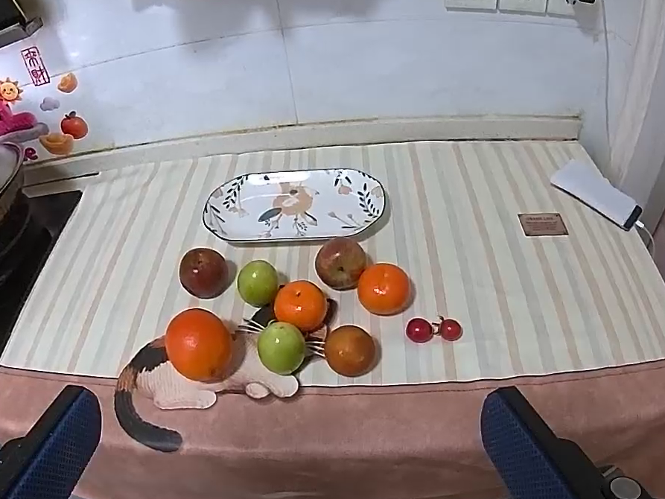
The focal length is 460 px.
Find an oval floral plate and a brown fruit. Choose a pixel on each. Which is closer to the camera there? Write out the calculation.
Oval floral plate: at (296, 205), depth ≈ 71.4 cm
Brown fruit: at (351, 350), depth ≈ 48.4 cm
Comparison: 48.4 < 71.4
Closer to the camera: brown fruit
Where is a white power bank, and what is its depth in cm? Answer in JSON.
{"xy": [590, 192], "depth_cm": 63.8}
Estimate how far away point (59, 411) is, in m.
0.10
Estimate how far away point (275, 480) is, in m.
0.48
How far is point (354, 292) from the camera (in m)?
0.59
